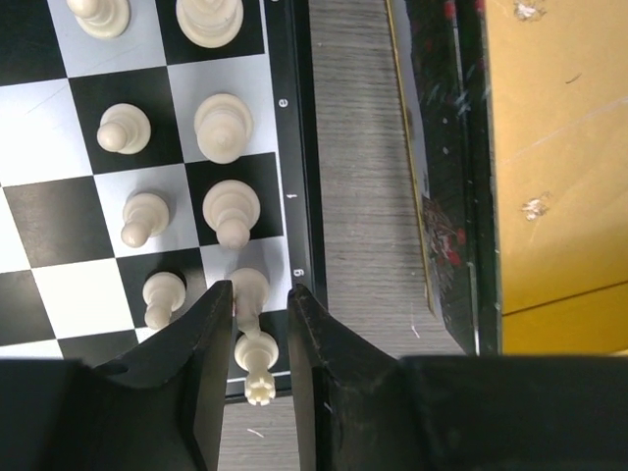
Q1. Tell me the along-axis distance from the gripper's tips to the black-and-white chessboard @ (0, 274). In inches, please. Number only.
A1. 0.4

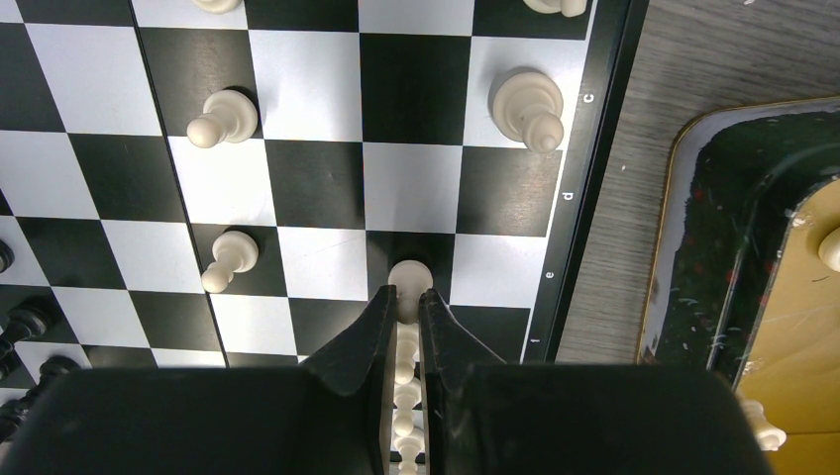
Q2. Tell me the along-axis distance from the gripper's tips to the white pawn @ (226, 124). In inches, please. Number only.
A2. 0.8

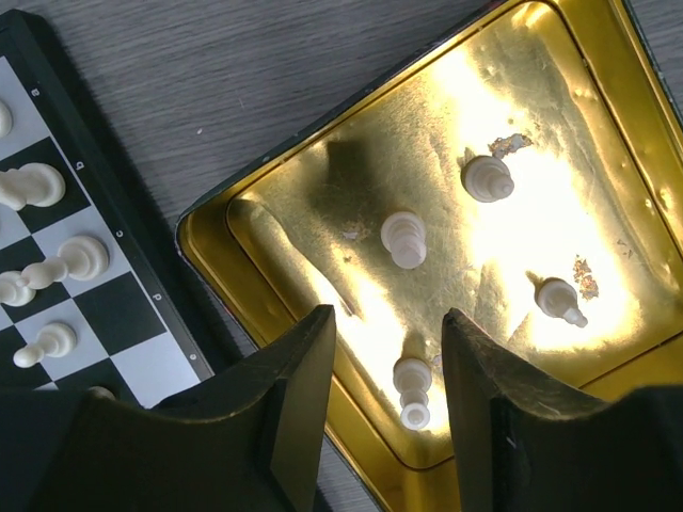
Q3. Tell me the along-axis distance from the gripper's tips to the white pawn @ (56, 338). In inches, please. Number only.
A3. 0.9

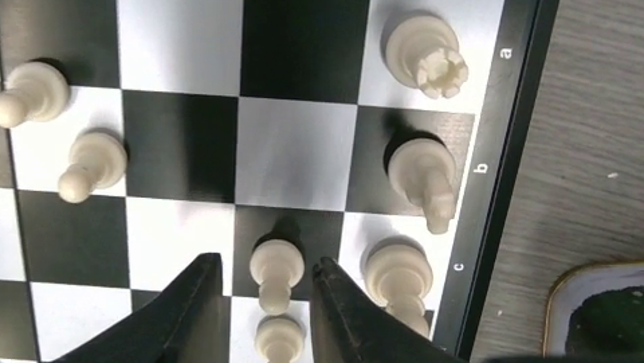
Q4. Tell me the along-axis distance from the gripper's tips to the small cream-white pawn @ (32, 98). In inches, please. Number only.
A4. 1.0

